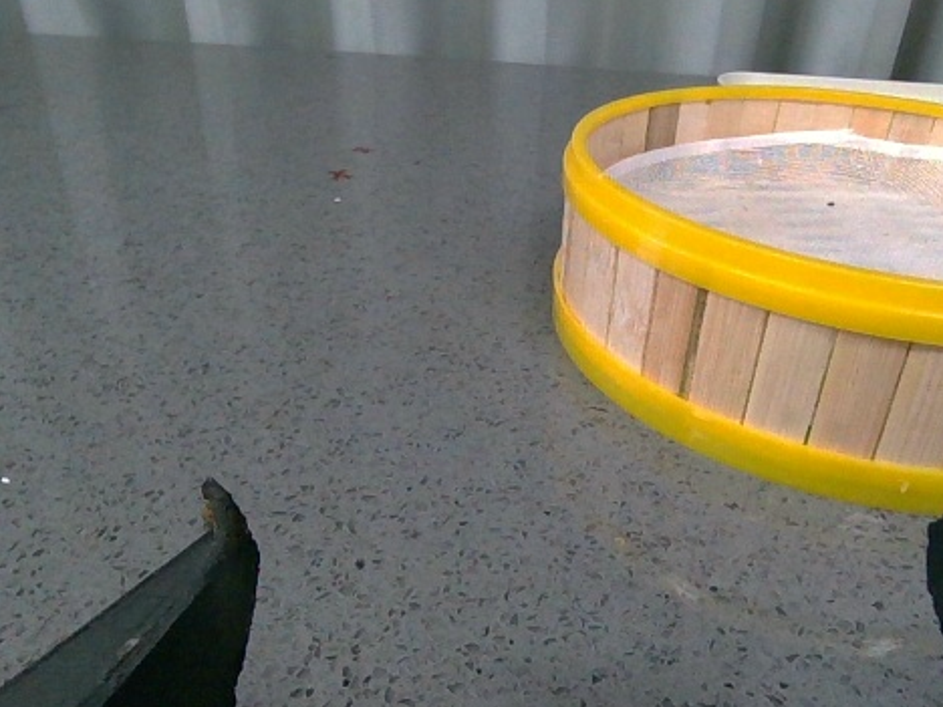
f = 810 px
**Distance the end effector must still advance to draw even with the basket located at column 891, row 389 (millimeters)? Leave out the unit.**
99

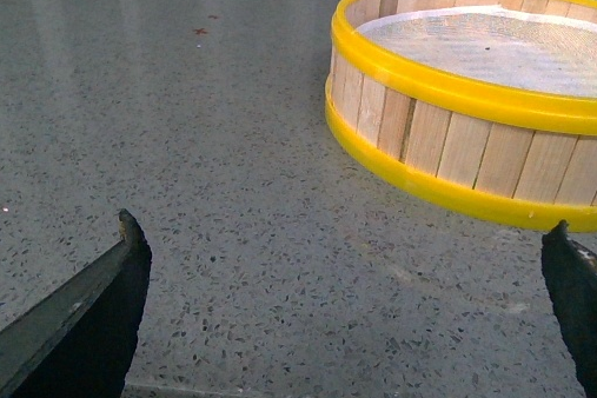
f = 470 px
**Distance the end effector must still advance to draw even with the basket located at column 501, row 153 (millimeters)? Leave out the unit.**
101

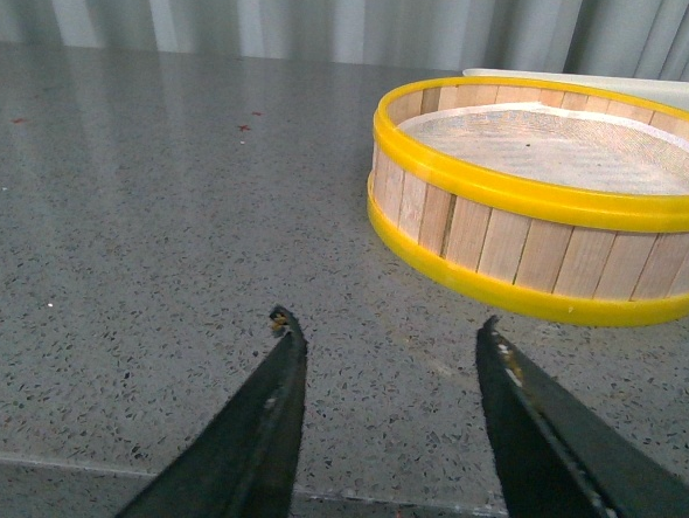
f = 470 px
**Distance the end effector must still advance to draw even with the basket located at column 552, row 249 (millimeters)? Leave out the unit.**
100

